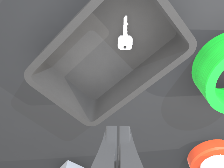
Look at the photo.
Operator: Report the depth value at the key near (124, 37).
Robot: Looks like 23.7 cm.
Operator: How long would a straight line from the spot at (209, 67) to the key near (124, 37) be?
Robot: Approximately 10.7 cm.
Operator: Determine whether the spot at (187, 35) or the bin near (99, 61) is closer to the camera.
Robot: Closer: the spot at (187, 35)
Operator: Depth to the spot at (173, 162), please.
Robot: Roughly 36.9 cm.
